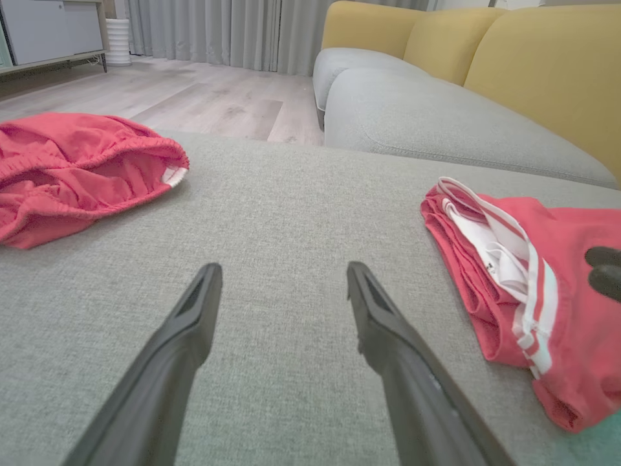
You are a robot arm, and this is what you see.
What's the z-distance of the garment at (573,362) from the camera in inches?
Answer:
6.0 in.
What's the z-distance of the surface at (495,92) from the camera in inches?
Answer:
50.1 in.
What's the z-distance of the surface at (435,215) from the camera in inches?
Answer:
10.3 in.
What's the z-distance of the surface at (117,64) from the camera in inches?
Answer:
105.8 in.
